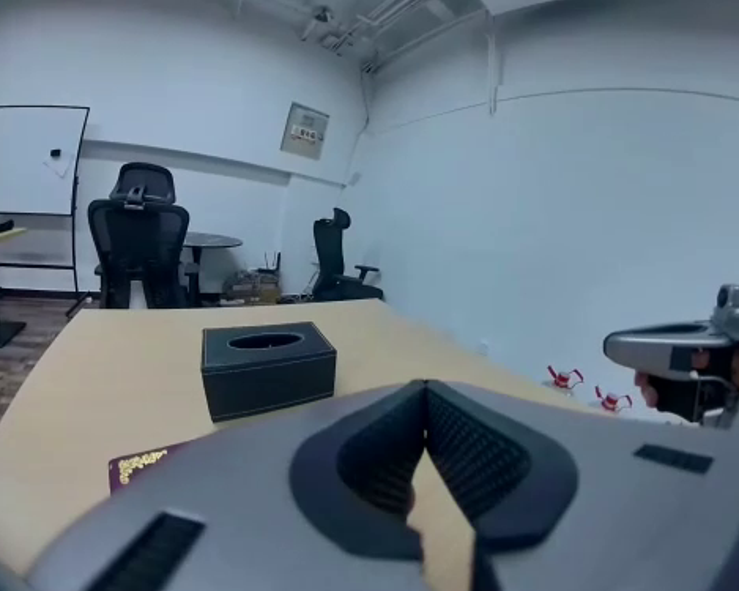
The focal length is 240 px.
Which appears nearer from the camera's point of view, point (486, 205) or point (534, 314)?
point (534, 314)

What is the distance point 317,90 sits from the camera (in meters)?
2.07

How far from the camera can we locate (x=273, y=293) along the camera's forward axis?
2.47 meters

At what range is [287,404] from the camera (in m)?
0.38

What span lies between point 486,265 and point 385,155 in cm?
160.7

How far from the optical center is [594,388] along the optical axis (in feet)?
2.85

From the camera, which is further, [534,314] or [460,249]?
[460,249]

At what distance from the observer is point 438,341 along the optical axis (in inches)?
27.42

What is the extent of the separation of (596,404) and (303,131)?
10.617 feet

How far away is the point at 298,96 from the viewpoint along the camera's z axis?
6.622 feet

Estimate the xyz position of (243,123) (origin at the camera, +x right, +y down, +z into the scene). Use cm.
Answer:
(-130.7, -159.7, 189.4)

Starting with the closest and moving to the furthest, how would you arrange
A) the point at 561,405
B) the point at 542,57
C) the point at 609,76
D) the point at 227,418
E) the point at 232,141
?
the point at 227,418
the point at 561,405
the point at 609,76
the point at 542,57
the point at 232,141

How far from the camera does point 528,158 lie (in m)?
1.07

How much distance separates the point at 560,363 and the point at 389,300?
1492 mm

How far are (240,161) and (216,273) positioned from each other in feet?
3.73

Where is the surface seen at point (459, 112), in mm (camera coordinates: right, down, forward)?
(649, -1424, 1426)

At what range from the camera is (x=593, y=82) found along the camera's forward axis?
63.3 cm

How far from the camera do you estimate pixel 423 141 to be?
1.76 meters

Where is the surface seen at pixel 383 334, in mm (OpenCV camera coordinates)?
(40, 116, 697)

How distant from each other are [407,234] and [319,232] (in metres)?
0.74

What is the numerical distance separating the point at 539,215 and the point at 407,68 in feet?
7.26

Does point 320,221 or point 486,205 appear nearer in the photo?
point 486,205

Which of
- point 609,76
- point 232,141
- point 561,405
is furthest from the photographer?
point 232,141
